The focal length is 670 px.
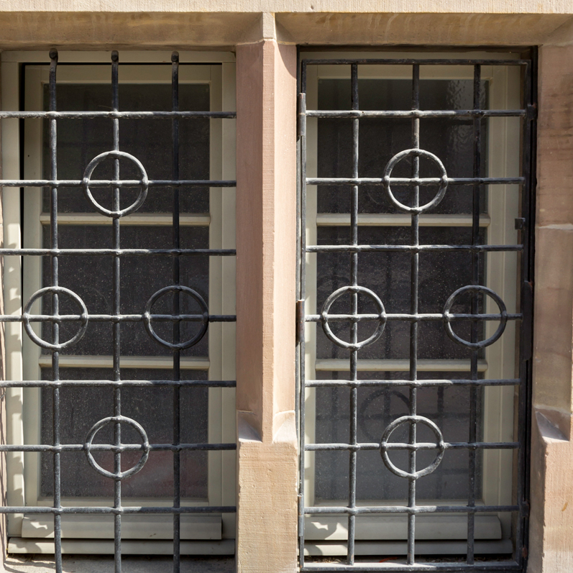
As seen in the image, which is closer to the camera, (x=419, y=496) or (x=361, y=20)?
(x=361, y=20)

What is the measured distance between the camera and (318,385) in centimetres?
269

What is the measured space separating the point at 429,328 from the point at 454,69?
110 centimetres

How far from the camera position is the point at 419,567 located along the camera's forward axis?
2.75 meters

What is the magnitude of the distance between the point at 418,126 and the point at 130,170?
3.95ft

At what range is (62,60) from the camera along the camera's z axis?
109 inches

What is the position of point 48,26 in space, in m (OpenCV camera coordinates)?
(-0.90, -0.98, 2.50)

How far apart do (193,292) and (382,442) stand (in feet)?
3.21

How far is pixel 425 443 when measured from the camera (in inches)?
108

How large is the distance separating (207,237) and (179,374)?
60 cm

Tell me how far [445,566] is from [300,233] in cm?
148

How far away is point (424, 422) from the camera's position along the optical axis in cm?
270

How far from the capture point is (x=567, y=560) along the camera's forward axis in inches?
103

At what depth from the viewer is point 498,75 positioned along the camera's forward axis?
284cm

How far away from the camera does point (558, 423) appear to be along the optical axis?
2644 mm

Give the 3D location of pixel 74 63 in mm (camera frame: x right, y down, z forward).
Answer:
(-895, -940, 2800)

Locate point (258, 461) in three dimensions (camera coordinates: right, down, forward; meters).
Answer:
(-0.11, 0.67, 2.55)

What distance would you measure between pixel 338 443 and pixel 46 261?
148 centimetres

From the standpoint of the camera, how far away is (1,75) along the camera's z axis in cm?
274
